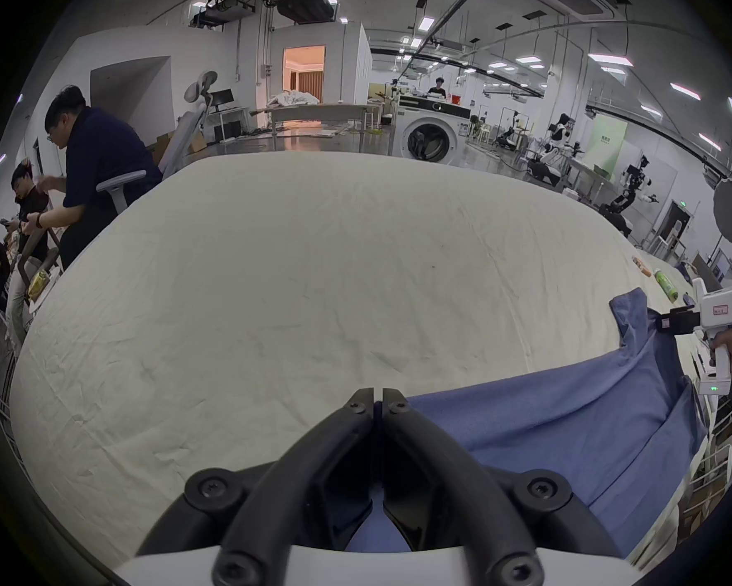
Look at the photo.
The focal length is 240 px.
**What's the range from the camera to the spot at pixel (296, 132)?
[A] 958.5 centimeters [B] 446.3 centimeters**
[B]

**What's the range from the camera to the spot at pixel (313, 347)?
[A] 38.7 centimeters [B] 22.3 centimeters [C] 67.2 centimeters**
[B]

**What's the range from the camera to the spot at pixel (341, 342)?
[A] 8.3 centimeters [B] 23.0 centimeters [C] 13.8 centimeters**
[B]

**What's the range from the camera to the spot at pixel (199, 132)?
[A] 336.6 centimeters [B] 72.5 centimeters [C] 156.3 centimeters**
[A]

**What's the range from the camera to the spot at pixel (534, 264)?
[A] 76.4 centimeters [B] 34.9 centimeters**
[B]

